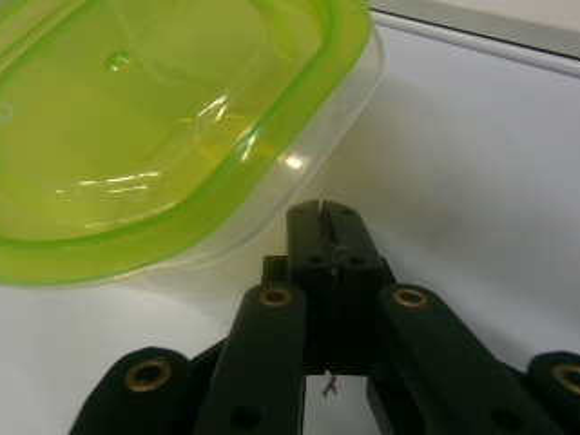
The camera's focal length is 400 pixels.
Depth estimate for the lid at 122,136, please. I need it in centimeters.
Roughly 15.5 cm from the viewpoint.
Can you tell how far the spot at pixel 430,189 is from the camera, in centimeters?
Around 12.3 cm.
The spot at pixel 432,80 is how far from the camera, in centimeters?
14.3 cm.
Which is farther out, the spot at pixel 254,111 or the spot at pixel 211,336?
The farther one is the spot at pixel 254,111.
Based on this photo, what's the distance between the lid at 122,136 and the spot at pixel 211,336, in centimeters?
9.5 cm or so.
Would the spot at pixel 40,180 be more than 36 cm from the camera in this shot?
No.
Between the spot at pixel 129,78 and the spot at pixel 432,80, how far is it, in centimeters?
About 12.5 cm apart.
closest to cam between the spot at pixel 497,332 and the spot at pixel 129,78?
Should be the spot at pixel 497,332.
